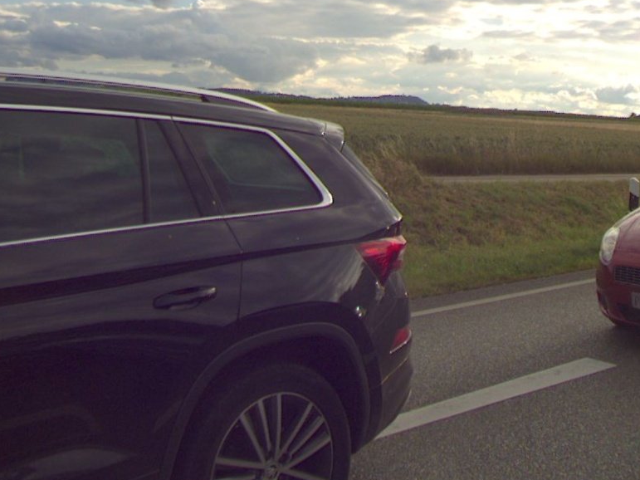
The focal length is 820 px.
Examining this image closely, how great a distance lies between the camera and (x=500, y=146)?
2315 cm

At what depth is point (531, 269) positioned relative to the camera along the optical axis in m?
9.32

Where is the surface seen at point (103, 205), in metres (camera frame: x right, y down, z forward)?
(-0.68, -0.11, 2.61)

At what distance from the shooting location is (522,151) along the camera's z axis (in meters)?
22.3

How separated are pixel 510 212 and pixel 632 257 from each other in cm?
877

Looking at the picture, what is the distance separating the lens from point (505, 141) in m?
24.0

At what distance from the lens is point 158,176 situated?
2.79 metres

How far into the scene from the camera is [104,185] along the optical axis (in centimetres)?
286

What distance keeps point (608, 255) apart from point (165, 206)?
182 inches

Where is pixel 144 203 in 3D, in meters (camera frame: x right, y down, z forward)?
(-0.57, -0.12, 2.67)

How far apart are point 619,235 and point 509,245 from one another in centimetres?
534

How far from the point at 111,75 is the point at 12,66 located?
0.33m

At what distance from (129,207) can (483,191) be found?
1312cm

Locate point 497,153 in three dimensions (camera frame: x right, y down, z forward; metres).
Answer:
(4.68, -2.22, 21.59)

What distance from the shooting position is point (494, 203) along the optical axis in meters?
14.6

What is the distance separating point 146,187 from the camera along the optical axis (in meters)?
2.69

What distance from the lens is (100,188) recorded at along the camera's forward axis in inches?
104
